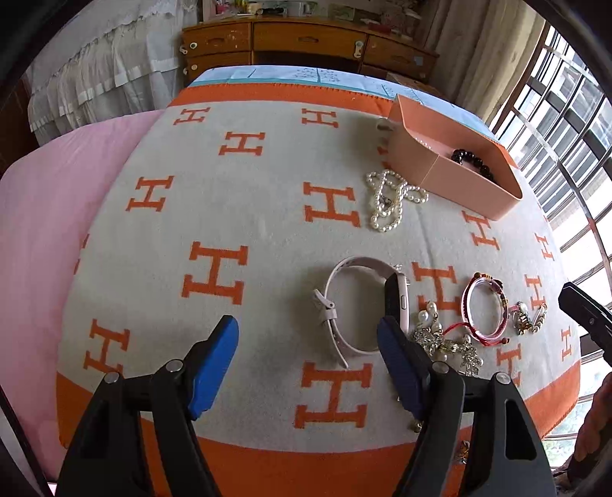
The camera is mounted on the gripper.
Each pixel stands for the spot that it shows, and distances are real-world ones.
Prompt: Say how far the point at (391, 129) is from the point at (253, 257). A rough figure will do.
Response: 20 cm.

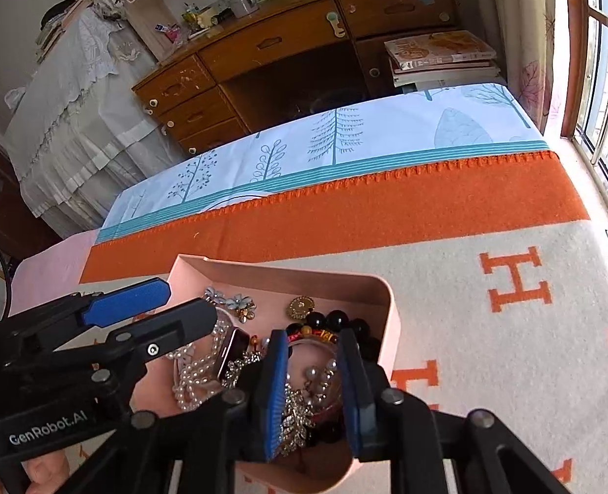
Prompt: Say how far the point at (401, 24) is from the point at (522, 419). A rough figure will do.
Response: 95 cm.

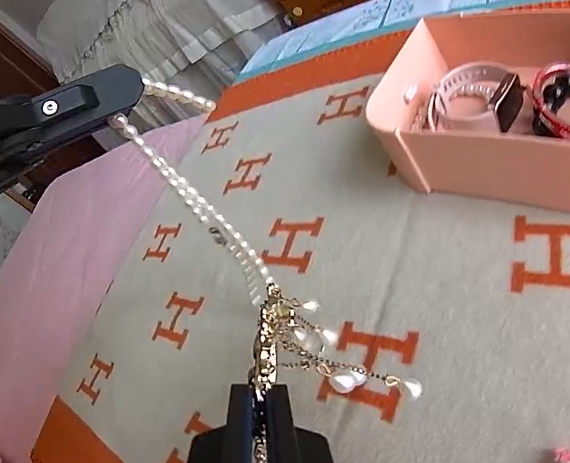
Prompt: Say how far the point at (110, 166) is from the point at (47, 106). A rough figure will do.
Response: 120 cm.

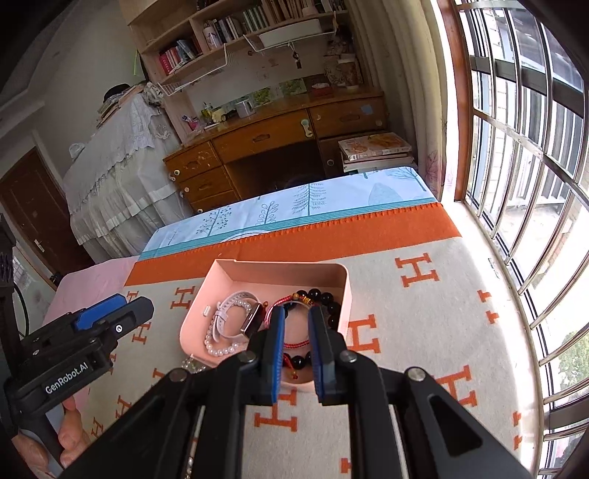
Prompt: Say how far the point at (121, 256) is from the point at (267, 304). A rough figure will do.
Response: 185 cm.

